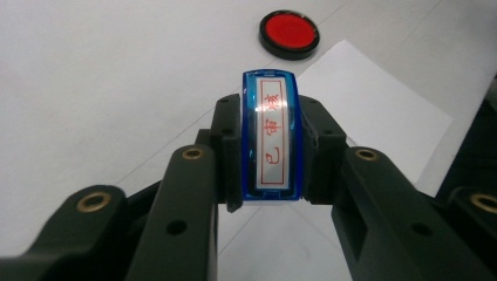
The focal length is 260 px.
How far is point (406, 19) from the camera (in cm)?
34.0
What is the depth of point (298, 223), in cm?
19.6
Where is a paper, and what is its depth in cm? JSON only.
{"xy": [390, 122], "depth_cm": 25.4}
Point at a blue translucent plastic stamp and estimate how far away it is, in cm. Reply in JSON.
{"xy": [271, 118], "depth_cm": 7.9}
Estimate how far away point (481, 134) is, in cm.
26.2
